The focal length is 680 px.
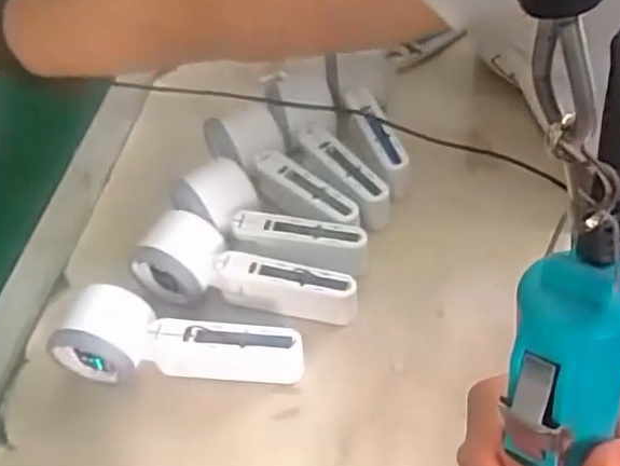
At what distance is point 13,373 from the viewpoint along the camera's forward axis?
497 millimetres

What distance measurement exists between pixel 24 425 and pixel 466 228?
35.5cm

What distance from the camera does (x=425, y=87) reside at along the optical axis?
0.657 meters

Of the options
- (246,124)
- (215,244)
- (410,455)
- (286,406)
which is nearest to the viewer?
(410,455)

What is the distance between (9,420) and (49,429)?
0.029m

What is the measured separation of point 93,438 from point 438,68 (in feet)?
1.488

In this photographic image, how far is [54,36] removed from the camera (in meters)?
0.590

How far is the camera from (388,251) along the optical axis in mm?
533

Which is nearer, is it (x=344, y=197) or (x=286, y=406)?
(x=286, y=406)

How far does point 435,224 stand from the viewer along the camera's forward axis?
548mm

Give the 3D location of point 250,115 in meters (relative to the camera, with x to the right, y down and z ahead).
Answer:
(-0.047, -0.096, 0.592)

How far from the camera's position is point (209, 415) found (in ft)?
1.512

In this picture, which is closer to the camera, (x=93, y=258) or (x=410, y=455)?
(x=410, y=455)

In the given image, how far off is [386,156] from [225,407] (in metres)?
0.237

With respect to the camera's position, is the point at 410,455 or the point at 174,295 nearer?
the point at 410,455

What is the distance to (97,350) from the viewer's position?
0.453m

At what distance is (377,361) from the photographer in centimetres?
46.8

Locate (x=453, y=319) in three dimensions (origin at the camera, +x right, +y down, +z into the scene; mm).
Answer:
(104, 63, 478)

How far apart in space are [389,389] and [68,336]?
213 millimetres

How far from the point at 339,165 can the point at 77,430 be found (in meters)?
0.274

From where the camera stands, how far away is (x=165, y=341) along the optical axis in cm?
46.2

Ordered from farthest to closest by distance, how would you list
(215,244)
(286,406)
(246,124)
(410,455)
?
(246,124), (215,244), (286,406), (410,455)

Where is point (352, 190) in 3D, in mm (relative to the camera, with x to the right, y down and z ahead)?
(35, -33, 543)
